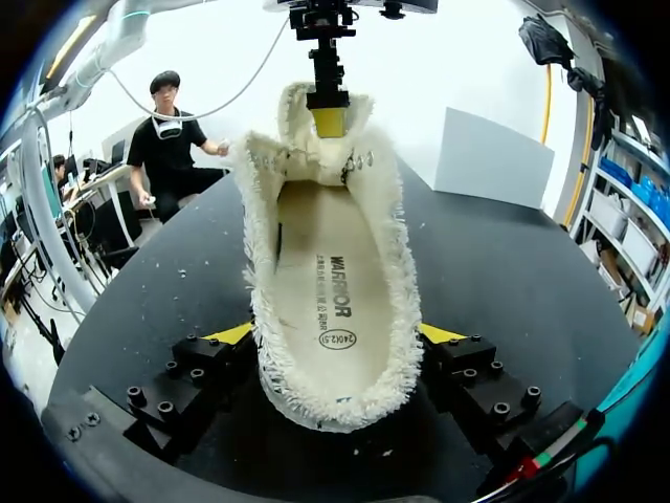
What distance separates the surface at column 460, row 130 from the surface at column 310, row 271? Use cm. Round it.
31 centimetres

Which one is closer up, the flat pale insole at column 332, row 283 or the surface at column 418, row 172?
the flat pale insole at column 332, row 283

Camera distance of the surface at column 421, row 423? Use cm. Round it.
8 centimetres

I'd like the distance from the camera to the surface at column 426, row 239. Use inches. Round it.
8 inches

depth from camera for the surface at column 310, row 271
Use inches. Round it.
5 inches

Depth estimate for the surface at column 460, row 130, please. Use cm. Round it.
27 centimetres

